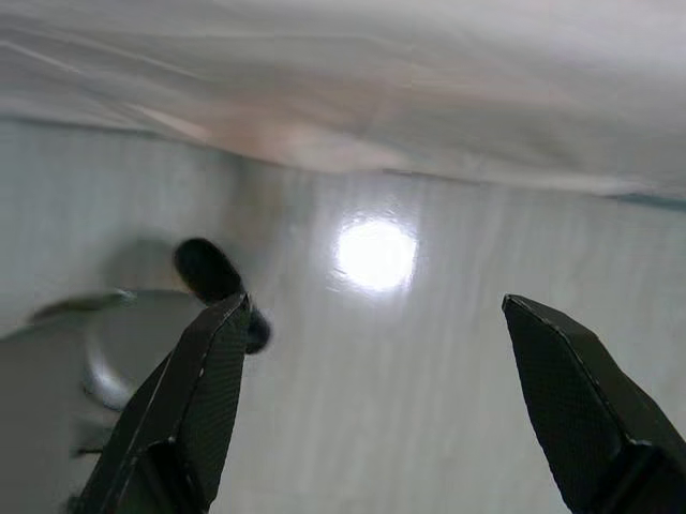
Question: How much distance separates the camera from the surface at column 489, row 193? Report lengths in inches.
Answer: 26 in

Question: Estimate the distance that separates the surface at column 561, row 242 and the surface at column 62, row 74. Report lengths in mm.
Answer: 670 mm

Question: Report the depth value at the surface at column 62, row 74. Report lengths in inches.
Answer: 11 in

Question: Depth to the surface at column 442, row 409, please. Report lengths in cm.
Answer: 69 cm

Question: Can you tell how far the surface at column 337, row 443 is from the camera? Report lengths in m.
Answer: 0.68 m

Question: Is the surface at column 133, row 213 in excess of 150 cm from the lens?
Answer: No

